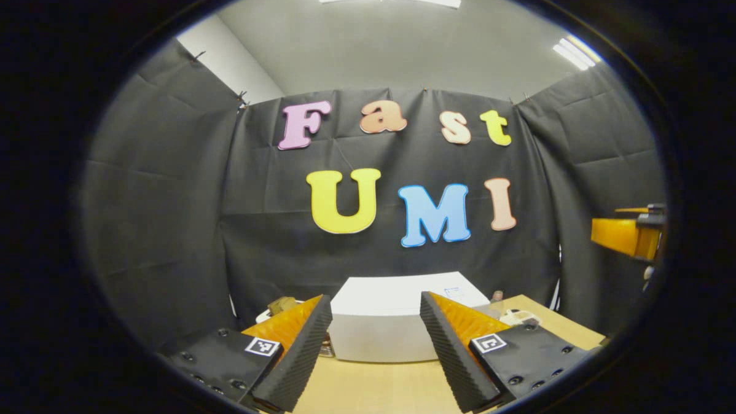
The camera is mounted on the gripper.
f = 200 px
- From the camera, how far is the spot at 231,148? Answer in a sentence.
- In this image, the depth of the spot at 231,148 is roughly 0.899 m.
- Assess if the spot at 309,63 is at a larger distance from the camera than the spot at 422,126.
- Yep
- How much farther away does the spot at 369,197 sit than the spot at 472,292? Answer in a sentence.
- The difference in camera distance, the spot at 369,197 minus the spot at 472,292, is 0.447 m.
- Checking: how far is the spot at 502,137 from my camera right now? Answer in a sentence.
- Looking through the camera, the spot at 502,137 is about 1.007 m away.
